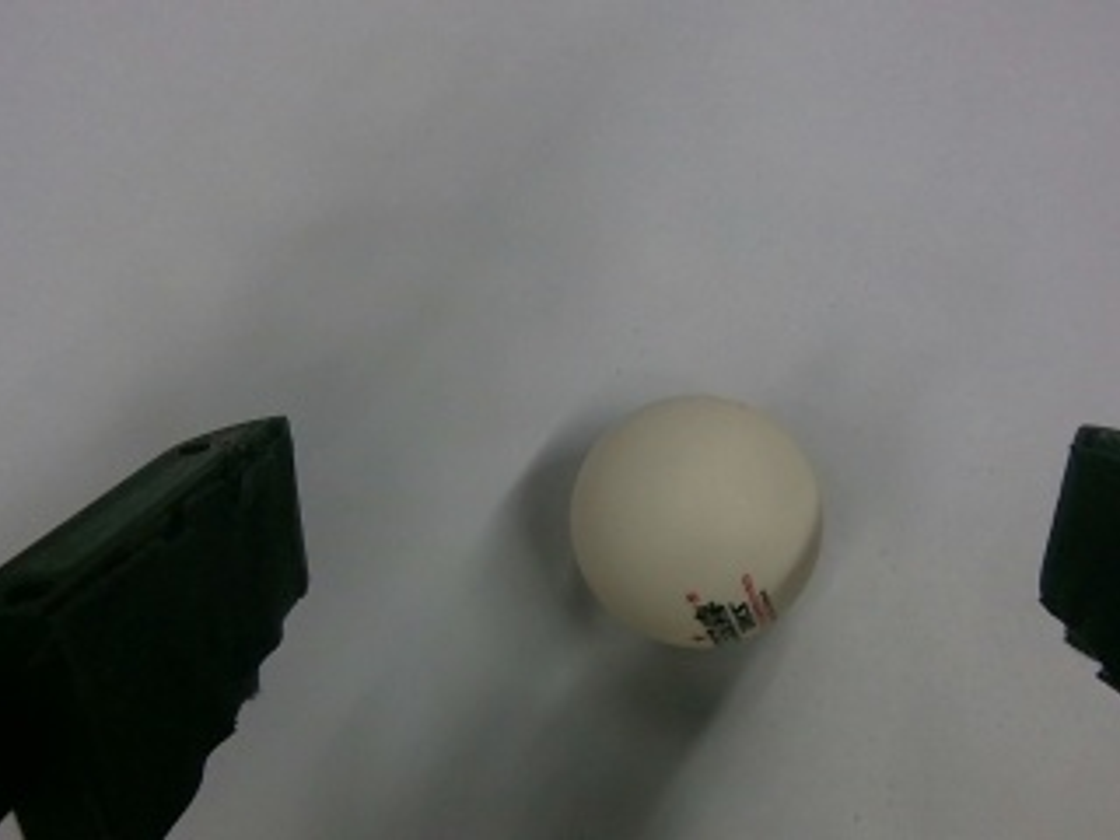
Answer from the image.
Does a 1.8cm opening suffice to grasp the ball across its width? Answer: no
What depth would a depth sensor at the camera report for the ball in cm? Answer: Its depth is about 10.6cm.
